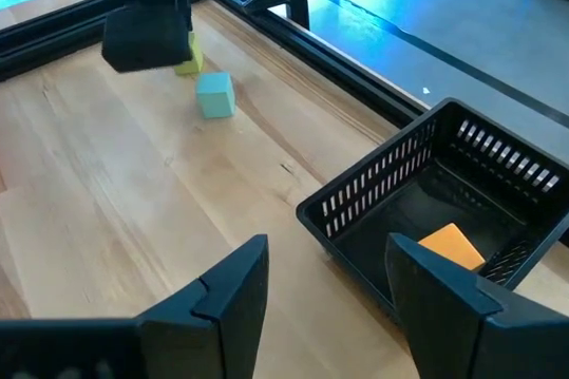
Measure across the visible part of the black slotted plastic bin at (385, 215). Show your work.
Physical size ≈ 11.7 cm
Opposite edges: (386, 142), (523, 278)
Apparent size = √((523 − 386)² + (278 − 142)²) = 193 px
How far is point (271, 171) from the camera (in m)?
0.297
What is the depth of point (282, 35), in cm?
39.6
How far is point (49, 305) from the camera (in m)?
0.236
